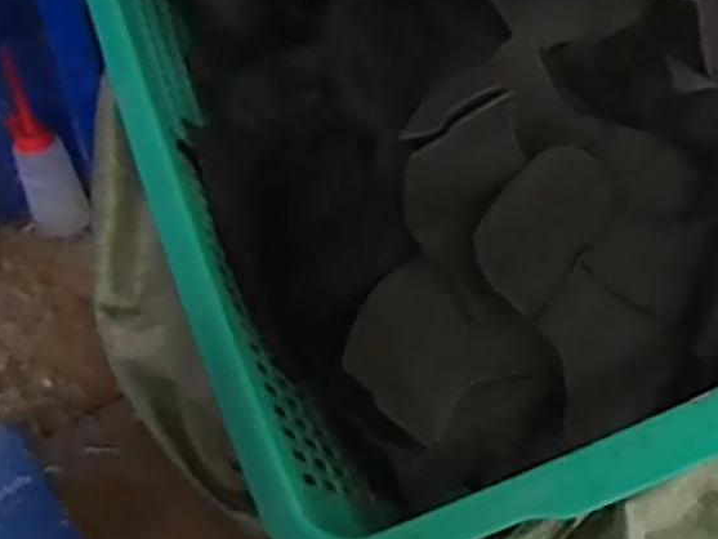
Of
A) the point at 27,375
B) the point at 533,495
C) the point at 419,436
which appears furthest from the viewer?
the point at 27,375

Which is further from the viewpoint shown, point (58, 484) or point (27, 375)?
point (27, 375)

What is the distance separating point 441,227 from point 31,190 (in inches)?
17.15

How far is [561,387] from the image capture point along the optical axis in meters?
0.517

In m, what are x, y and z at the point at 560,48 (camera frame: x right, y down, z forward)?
(0.131, -0.144, 0.563)

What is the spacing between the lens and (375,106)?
55.6cm

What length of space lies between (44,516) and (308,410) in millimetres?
237

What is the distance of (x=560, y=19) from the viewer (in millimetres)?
575

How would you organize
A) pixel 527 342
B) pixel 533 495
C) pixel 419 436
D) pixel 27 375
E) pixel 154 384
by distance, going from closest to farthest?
1. pixel 533 495
2. pixel 419 436
3. pixel 527 342
4. pixel 154 384
5. pixel 27 375

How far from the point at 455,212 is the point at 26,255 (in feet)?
1.522

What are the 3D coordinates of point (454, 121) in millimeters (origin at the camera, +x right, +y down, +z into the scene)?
(51, -79, 459)

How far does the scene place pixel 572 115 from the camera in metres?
0.528

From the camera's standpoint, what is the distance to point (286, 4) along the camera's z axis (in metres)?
0.656

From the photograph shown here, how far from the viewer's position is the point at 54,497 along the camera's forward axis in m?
0.630

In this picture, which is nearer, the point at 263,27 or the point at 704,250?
the point at 704,250

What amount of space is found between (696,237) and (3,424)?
0.528 meters

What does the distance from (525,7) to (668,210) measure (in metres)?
0.163

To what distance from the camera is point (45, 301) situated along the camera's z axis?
76.2cm

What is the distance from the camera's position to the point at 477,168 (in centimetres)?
49.3

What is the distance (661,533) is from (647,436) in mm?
208

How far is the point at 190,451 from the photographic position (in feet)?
1.981

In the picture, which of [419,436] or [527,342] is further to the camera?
[527,342]

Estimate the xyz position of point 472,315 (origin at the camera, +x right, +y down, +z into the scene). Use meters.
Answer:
(0.066, 0.027, 0.500)
